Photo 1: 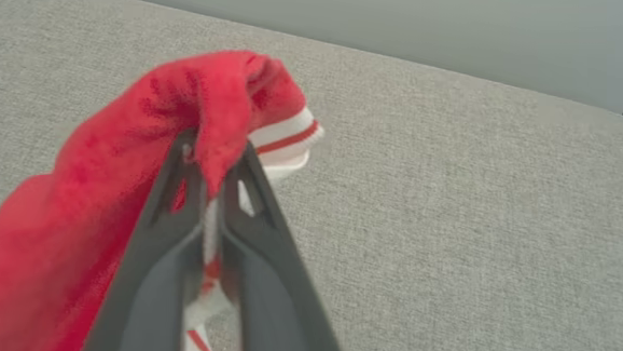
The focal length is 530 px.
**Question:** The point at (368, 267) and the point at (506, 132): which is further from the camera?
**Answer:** The point at (506, 132).

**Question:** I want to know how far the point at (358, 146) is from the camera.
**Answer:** Around 32.9 cm.

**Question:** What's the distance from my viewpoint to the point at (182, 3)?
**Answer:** Around 58.8 cm.

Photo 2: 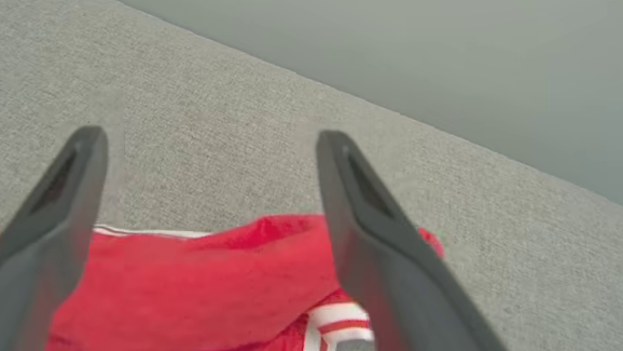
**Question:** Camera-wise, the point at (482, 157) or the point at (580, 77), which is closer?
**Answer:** The point at (482, 157).

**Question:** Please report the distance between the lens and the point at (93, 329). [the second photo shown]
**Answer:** Around 18.6 cm.

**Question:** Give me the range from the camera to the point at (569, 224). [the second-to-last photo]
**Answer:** Around 33.8 cm.

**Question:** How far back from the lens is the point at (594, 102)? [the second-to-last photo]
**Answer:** Around 61.9 cm.

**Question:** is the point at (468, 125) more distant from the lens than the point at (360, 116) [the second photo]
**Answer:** Yes.

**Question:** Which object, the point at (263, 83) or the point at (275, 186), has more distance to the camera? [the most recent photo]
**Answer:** The point at (263, 83).

